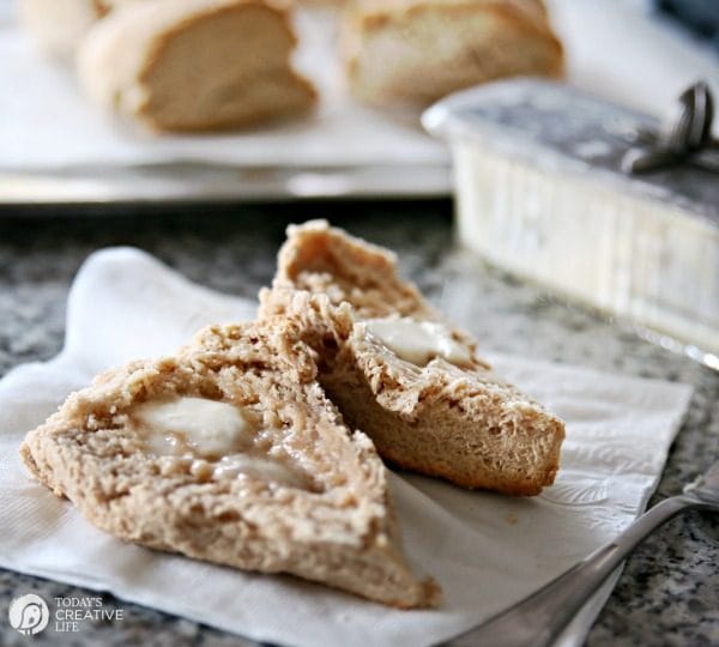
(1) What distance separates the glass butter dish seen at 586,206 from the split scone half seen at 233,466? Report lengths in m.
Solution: 0.187 m
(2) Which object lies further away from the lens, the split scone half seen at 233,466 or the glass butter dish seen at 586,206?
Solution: The glass butter dish
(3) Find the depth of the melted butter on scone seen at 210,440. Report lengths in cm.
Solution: 39.6 cm
